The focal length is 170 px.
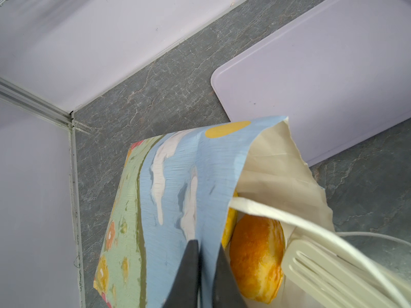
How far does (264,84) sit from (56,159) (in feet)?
1.944

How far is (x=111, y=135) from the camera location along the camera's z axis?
1.504ft

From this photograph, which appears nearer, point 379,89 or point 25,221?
point 379,89

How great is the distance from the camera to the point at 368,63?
1.030 ft

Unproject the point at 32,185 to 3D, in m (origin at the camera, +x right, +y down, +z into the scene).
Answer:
(-0.425, 0.072, 0.411)

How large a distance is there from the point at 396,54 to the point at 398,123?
0.392ft

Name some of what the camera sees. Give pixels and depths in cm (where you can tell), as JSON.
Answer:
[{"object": "flat lavender tray", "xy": [337, 79], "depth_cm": 32.2}, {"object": "slotted tong heads", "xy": [324, 266]}, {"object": "paper bag", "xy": [171, 187]}]

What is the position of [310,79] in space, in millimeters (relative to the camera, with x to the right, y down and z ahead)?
(201, -133, 337)

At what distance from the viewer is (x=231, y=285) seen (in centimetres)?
6.5

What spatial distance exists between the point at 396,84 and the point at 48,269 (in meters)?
0.756

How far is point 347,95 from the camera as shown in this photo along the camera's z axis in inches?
12.23

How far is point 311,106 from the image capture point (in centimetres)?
32.3

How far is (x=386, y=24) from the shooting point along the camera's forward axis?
0.322m

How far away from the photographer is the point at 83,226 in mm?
405

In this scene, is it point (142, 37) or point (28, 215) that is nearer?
point (28, 215)

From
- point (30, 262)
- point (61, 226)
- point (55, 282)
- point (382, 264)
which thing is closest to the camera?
point (382, 264)

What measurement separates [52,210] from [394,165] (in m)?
0.706

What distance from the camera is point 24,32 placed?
0.365 metres
